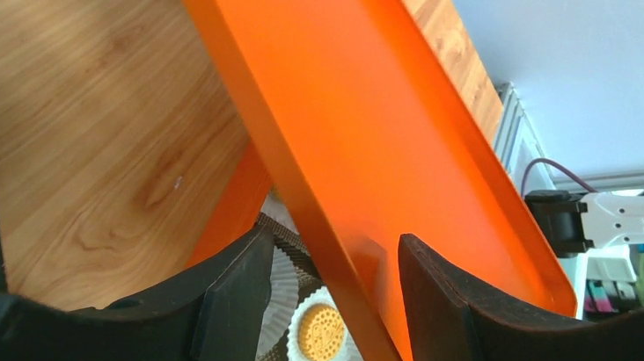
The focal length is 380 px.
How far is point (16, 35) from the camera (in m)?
0.214
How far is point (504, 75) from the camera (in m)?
0.744
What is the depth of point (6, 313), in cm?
3.3
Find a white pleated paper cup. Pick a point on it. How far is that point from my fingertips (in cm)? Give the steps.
Where the fingertips would meet: at (333, 234), depth ~ 14.9 cm
White pleated paper cup: at (285, 287), depth ~ 30.4 cm
Forward = object depth - fingertip depth = 30.4 - 14.9 = 15.5 cm
Right of the fingertips ~ -3.9 cm
Down from the fingertips ~ 6.3 cm
Distance = sqrt(forward**2 + right**2 + down**2) = sqrt(15.5**2 + (-3.9)**2 + 6.3**2) = 17.2 cm
